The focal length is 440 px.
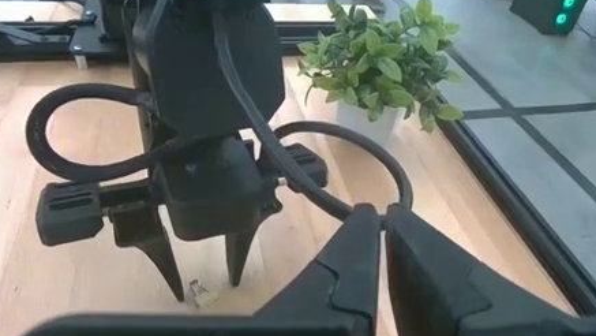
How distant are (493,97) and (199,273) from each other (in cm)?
227.7

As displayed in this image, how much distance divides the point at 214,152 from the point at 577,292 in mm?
309

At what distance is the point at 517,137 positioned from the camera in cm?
202.1

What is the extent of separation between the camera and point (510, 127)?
2.08 meters

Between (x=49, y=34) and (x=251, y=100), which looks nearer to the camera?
(x=251, y=100)

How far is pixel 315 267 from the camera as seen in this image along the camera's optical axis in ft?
0.24

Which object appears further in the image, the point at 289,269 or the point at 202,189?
the point at 289,269

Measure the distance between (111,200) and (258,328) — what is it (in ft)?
0.91

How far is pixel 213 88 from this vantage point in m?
0.21

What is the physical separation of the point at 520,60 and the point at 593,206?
4.208 ft

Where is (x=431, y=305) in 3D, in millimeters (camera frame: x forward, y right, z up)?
(71, 22, -22)

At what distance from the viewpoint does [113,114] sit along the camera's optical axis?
1.653ft

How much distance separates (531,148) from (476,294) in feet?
7.14

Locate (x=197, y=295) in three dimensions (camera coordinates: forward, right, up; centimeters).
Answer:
(34.2, -7.5, -9.6)

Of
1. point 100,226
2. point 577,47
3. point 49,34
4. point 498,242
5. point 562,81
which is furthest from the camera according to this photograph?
point 577,47

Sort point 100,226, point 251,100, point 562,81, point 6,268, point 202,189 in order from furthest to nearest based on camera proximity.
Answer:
point 562,81
point 6,268
point 100,226
point 202,189
point 251,100

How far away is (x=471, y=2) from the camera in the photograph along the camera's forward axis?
337.7cm

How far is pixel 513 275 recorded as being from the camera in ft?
1.21

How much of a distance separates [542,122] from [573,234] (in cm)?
76.4

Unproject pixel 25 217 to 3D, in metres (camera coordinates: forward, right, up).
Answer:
(0.388, -0.226, -0.041)

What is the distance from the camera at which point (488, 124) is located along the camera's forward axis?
207.5cm

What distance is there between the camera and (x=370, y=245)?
0.270 feet
